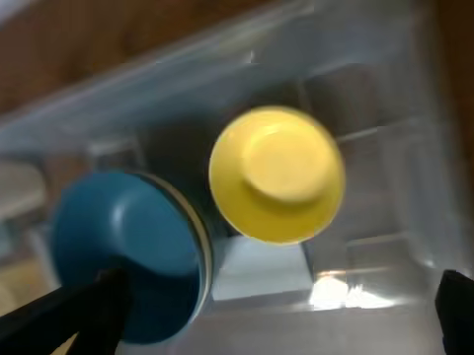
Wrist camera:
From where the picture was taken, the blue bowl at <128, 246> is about 365 millimeters away.
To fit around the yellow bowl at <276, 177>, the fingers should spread 126 millimeters.
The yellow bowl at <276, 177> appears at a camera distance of 326 millimeters.
